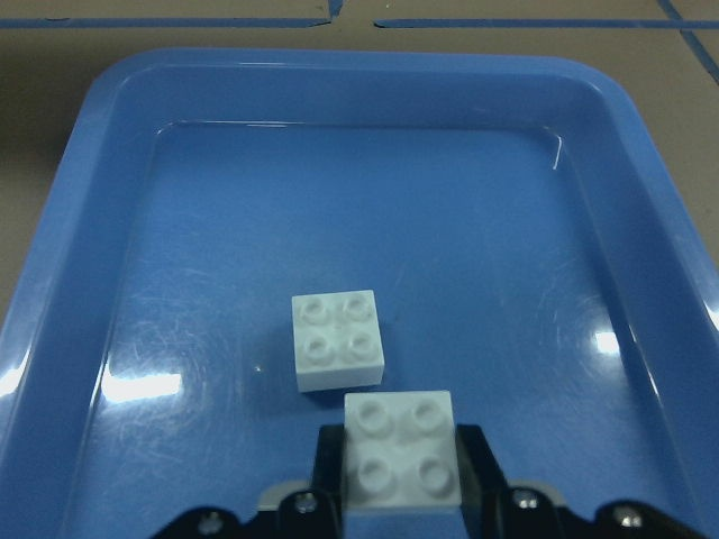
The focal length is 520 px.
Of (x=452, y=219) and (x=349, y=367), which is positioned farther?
(x=452, y=219)

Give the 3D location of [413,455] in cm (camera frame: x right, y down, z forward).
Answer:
(1.3, 5.2, 14.2)

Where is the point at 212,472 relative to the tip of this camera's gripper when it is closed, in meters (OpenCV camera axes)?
(-0.064, 0.012, 0.021)

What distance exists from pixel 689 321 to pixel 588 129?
0.377 ft

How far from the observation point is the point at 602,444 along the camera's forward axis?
19.4 cm

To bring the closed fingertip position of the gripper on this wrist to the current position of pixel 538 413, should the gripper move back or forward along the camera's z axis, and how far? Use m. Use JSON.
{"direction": "forward", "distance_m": 0.040}

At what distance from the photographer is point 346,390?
7.85 inches

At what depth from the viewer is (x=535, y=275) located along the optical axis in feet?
0.771

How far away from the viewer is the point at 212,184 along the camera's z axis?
25.4cm

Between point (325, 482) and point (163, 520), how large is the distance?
8.3cm

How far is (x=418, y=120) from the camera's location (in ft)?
0.929

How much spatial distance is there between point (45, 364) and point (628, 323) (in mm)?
228

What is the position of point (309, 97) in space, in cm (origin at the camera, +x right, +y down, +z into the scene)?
(-3.0, -8.8, 27.0)

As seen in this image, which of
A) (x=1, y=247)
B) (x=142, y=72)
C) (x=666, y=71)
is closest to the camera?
(x=1, y=247)

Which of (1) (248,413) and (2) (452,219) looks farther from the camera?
(2) (452,219)

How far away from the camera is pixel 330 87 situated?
0.877 ft

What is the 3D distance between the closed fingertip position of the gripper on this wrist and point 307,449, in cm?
4.2

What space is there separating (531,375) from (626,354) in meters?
0.043

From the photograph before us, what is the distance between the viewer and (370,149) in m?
0.274

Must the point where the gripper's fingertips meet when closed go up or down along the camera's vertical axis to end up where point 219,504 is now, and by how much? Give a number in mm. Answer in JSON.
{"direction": "down", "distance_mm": 21}

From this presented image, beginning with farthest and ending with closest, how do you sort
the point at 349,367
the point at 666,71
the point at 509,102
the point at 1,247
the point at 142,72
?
the point at 666,71
the point at 509,102
the point at 142,72
the point at 1,247
the point at 349,367

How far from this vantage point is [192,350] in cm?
20.6

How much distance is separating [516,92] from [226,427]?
217 mm

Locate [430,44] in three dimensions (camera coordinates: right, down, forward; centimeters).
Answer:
(4.1, -14.2, 33.3)

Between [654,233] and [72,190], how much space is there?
0.805ft

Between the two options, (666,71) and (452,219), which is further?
(666,71)

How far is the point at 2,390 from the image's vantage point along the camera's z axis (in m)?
0.166
